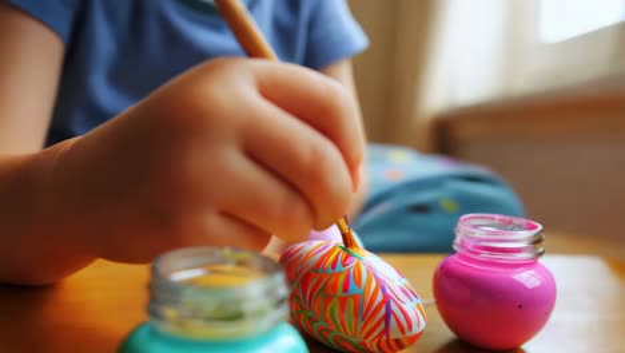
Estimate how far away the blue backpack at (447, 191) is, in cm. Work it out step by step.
Opposite edges: (368, 184), (524, 215)
True size ≈ 21.5 cm
Size in pixels = √((524 − 368)² + (215 − 184)²) = 159 px
Focal length ≈ 600 px
Depth = focal length × true size ÷ size in pixels = 600 × 21.5 ÷ 159 = 81.1 cm
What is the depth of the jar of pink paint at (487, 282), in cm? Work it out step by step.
Opposite edges: (492, 213), (493, 350)
True size ≈ 6.9 cm
Size in pixels = √((493 − 492)² + (350 − 213)²) = 137 px
Depth = focal length × true size ÷ size in pixels = 600 × 6.9 ÷ 137 = 30.2 cm
